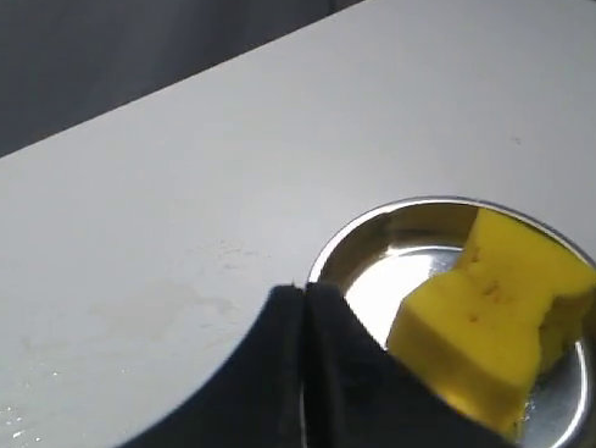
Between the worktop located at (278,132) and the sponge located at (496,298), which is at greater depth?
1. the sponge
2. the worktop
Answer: 2
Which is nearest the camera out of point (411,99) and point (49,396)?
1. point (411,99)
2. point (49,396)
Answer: 2
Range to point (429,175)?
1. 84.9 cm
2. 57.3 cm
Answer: 2
